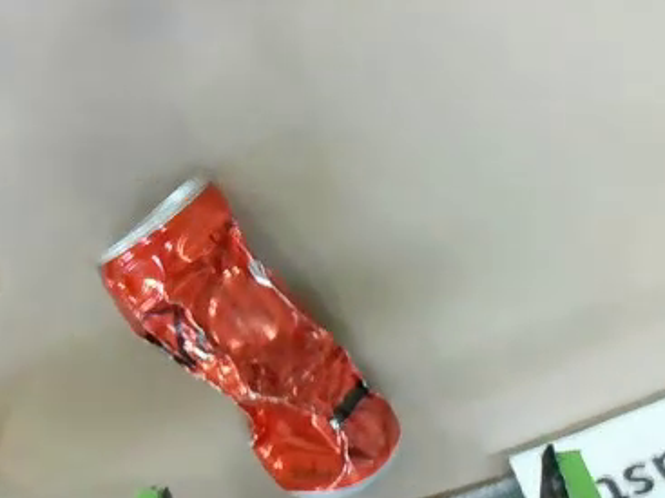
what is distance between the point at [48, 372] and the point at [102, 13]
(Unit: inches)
The estimated distance from the point at [102, 13] to the point at [48, 372] is 5.7 in.
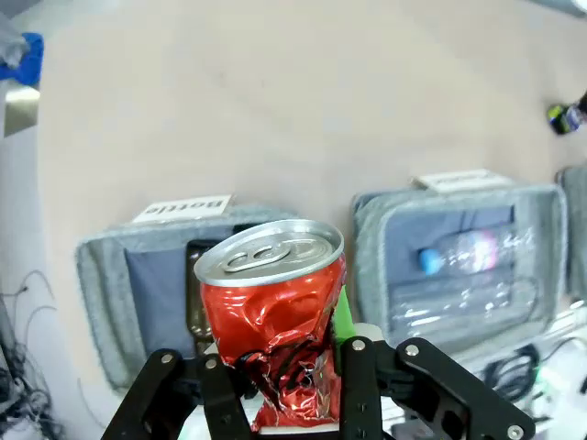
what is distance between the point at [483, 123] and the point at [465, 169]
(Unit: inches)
The estimated distance from the point at [465, 169] to the point at [483, 123] is 3.2 in.
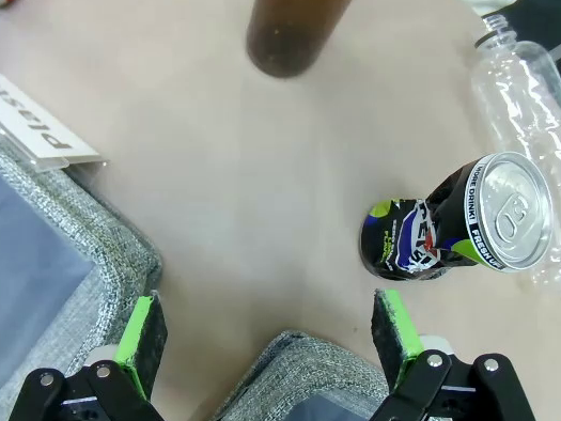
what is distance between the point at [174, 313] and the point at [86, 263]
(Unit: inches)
The estimated distance from the point at [86, 263] to the point at [174, 313] is 2.6 in.
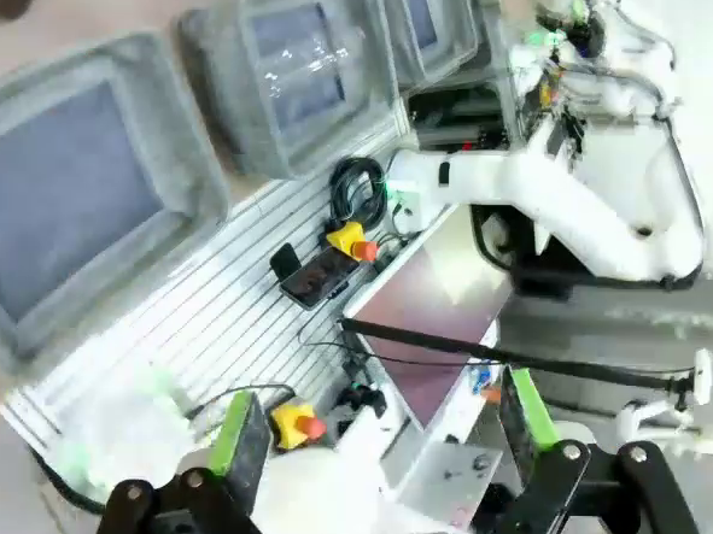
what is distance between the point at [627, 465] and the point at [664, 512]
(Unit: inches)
The estimated distance from the point at [664, 512] to the point at [627, 465] is 0.7 in.
